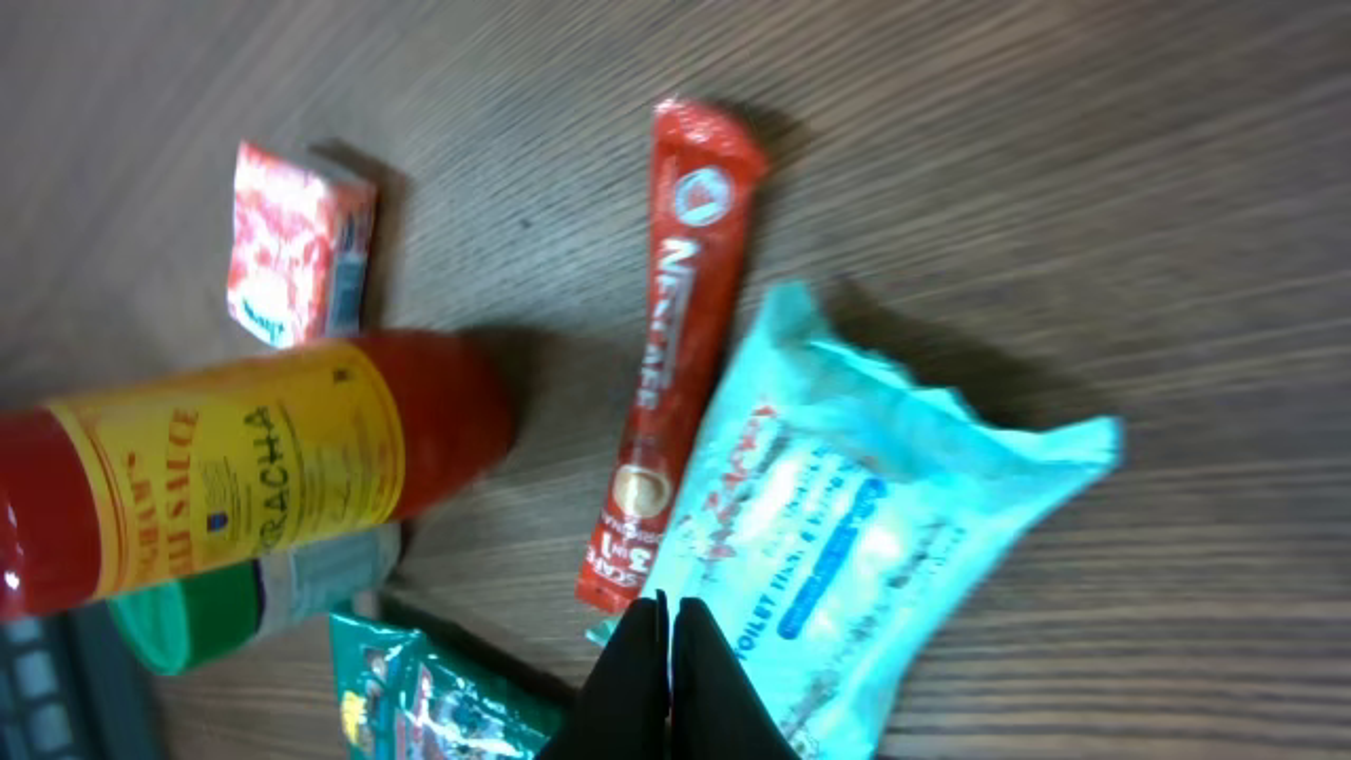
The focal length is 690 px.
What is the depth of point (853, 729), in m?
0.16
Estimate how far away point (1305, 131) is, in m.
0.12
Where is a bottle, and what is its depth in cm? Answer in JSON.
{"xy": [176, 476], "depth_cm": 15.2}
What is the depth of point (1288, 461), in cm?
13.0
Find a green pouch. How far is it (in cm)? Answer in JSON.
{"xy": [429, 708], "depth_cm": 26.2}
